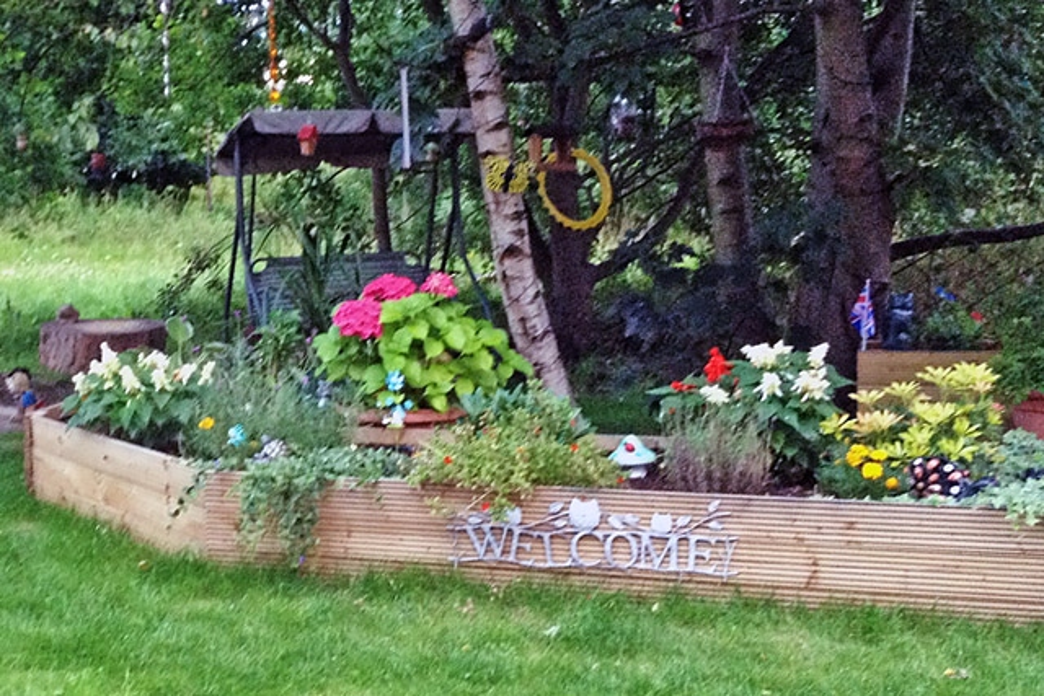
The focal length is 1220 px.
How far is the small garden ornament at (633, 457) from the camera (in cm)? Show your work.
Edges: (617, 445), (648, 472)
True size ≈ 15.1 cm
Apparent size = √((648 − 617)² + (472 − 445)²) = 41 px
Distance from the camera = focal length × true size ÷ apparent size = 1220 × 15.1 ÷ 41 = 449.3 cm
